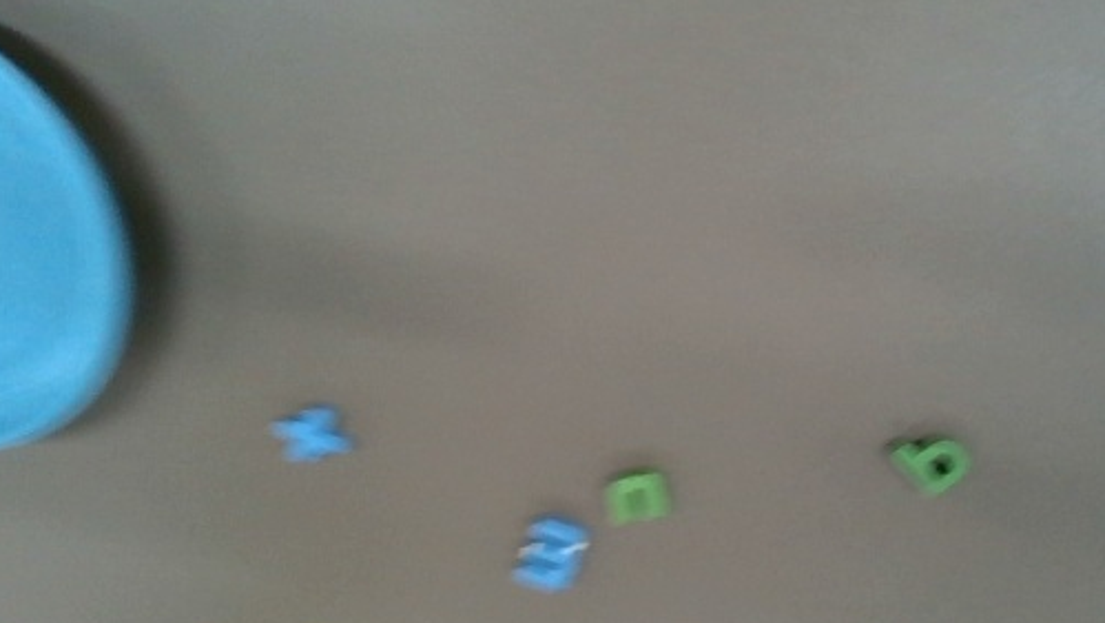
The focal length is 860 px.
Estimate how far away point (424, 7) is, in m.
0.34
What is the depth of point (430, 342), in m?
0.39
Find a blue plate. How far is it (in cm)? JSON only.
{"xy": [36, 236], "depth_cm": 37.4}
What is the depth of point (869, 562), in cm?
42.3
